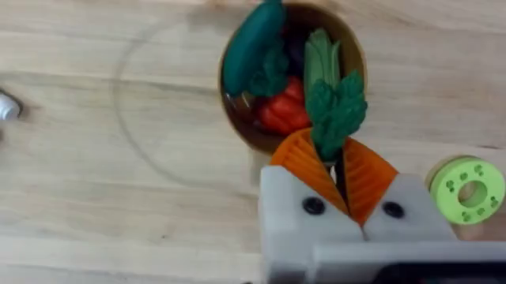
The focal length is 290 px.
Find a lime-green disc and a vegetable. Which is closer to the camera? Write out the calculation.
Lime-green disc: pixel (466, 172), depth ≈ 35.5 cm
Vegetable: pixel (283, 117), depth ≈ 28.7 cm
Depths: 28.7 < 35.5
Closer: vegetable
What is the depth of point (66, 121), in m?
0.371
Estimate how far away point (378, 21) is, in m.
0.363
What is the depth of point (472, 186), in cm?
37.9
